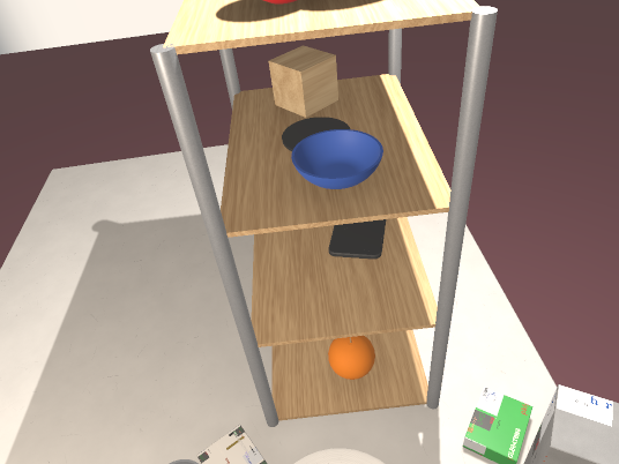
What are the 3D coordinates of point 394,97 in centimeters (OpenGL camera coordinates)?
(11.7, 18.5, -67.3)

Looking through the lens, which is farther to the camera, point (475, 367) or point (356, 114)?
point (475, 367)

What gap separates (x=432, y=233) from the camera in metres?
1.012

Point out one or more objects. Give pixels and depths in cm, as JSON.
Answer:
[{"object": "cube", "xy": [304, 80], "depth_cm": 62.2}]

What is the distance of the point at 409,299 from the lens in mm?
639

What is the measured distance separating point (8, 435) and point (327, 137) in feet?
2.216

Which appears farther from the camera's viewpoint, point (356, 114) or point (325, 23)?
point (356, 114)

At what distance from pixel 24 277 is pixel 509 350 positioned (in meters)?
0.961

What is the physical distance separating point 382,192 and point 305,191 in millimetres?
83

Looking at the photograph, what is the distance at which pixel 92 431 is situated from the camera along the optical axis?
2.464 ft

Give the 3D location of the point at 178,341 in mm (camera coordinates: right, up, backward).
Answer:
(-232, -193, -866)

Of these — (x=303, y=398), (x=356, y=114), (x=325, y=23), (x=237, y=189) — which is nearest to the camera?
(x=325, y=23)

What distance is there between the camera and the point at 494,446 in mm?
644

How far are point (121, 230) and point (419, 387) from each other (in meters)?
0.749

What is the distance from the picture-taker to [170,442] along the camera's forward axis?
724 mm

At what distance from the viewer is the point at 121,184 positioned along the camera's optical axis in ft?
4.168

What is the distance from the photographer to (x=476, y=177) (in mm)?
2366

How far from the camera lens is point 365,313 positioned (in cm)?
62.9
